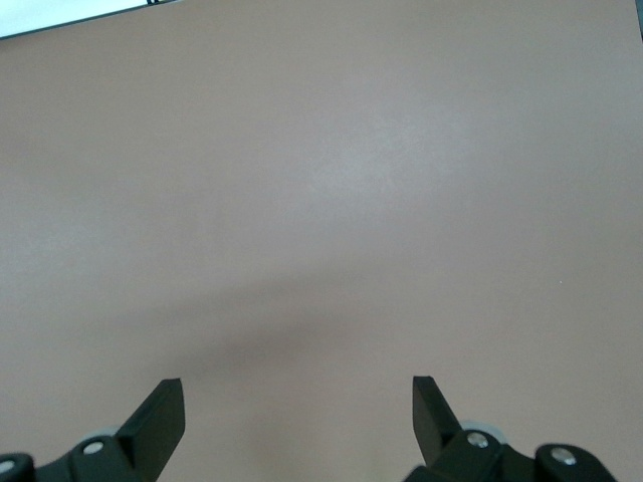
Determine whether point x=538, y=462 is positioned at a distance of less than 9 in from the camera.
=> Yep
How far does point x=538, y=462 sit from point x=136, y=366, in inches?
=> Between point x=136, y=366 and point x=538, y=462, the distance is 27.5 in.
Based on this photo, what's the distance between point x=458, y=313 and point x=109, y=383, in inches?
=> In the real scene, point x=458, y=313 and point x=109, y=383 are separated by 24.0 in, point to point.
Need depth of point x=589, y=215 from the camera. Use inches.
=> The range from the camera to point x=589, y=215 is 25.0 in.
What distance separates point x=136, y=366 from the camera, in inches?
=> Seen from the camera, point x=136, y=366 lies at a depth of 26.1 in.
Less than 21 in from the camera: is that where point x=109, y=383 is?
=> Nope
